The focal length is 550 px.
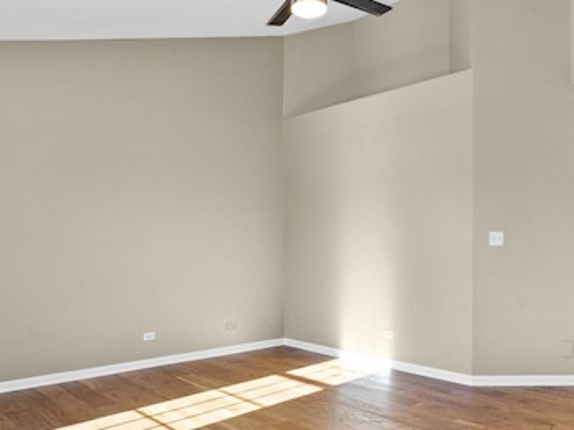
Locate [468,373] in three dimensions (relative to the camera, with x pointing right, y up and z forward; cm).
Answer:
(155, -135, 450)

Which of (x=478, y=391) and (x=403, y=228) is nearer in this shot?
(x=478, y=391)

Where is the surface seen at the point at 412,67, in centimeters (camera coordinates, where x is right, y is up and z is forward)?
(127, 146, 555)

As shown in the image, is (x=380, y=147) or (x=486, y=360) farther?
(x=380, y=147)

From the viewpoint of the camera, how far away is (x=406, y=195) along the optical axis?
5139 millimetres

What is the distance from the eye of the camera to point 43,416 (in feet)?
13.0

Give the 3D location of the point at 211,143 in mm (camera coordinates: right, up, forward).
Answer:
(-785, 752, 5987)

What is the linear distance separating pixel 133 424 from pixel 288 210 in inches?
128

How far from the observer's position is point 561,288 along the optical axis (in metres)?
4.45

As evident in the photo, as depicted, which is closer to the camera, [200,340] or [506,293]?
[506,293]

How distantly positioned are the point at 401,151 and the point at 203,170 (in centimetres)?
209

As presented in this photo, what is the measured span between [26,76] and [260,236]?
2.75 meters

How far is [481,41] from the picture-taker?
4659mm

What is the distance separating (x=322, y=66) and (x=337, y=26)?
45cm

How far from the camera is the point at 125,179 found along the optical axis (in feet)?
17.7

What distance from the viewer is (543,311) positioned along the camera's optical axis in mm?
4469

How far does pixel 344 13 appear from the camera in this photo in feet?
19.1

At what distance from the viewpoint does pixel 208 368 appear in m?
5.30

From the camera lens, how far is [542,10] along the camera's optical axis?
15.0ft

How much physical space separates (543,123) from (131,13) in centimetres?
354

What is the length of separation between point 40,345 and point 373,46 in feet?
14.4
